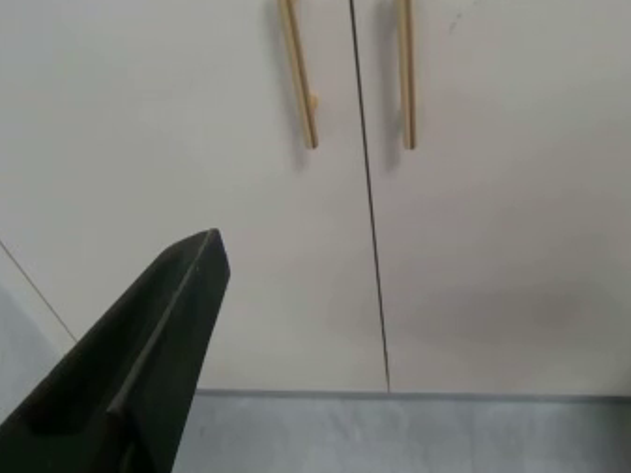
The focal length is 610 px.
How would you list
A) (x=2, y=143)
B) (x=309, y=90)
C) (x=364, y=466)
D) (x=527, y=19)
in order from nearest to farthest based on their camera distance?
(x=527, y=19)
(x=309, y=90)
(x=2, y=143)
(x=364, y=466)

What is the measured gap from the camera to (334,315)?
70.6 centimetres

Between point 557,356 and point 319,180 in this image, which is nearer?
point 319,180

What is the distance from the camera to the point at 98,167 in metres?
0.581

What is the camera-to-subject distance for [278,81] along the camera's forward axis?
1.604 ft

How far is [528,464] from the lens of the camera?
81.7 cm

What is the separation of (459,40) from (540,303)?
1.106ft

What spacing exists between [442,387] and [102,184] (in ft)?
1.605

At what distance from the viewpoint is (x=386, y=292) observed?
2.180 ft

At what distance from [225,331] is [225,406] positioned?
0.788 ft

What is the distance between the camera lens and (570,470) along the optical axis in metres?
0.804

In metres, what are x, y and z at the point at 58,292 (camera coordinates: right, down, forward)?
(-0.283, 0.064, 0.725)

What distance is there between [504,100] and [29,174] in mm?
428

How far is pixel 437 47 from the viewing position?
448 mm

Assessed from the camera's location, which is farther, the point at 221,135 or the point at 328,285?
the point at 328,285

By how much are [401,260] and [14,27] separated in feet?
1.244

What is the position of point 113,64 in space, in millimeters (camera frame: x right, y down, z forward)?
(-152, -130, 499)

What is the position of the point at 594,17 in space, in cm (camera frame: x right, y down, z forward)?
(19.6, -15.6, 41.4)

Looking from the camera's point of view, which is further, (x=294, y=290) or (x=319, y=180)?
(x=294, y=290)

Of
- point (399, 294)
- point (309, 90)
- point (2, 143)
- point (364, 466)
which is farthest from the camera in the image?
point (364, 466)

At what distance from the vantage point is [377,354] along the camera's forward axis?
2.483 feet

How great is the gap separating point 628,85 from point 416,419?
23.47 inches

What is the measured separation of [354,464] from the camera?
2.797 ft
